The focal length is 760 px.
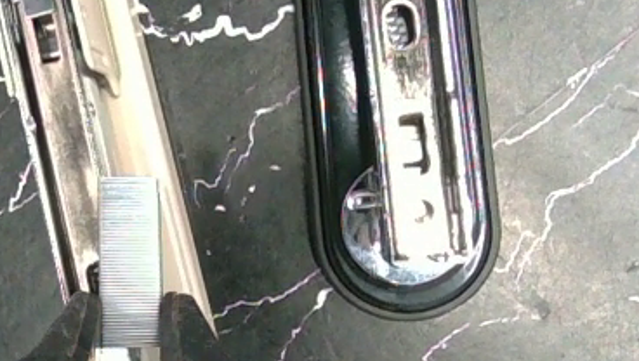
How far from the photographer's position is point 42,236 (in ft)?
0.615

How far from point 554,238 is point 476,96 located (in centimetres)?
3.7

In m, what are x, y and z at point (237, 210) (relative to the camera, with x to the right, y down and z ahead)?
(-0.021, 0.008, 0.186)

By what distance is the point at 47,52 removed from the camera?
0.528 feet

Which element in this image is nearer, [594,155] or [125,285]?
[125,285]

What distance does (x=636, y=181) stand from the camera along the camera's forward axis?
0.603ft

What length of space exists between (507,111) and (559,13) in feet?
0.080

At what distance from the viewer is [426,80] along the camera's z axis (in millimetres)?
157

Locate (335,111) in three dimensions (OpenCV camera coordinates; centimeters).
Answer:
(0.3, -1.6, 17.9)

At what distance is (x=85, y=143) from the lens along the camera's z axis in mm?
161

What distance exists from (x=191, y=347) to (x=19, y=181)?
10.2 cm

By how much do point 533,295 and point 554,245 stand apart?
0.49 inches

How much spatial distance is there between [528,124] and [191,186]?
0.261 feet

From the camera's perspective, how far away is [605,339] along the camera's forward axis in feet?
0.604

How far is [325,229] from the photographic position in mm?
181

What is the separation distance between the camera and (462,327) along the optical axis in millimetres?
185

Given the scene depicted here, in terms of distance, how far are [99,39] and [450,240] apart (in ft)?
0.282

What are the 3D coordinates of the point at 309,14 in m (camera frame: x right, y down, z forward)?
(-0.003, -0.038, 0.178)

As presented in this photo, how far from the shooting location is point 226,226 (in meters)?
0.186

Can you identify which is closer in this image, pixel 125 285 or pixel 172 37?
pixel 125 285

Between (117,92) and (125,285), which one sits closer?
(125,285)
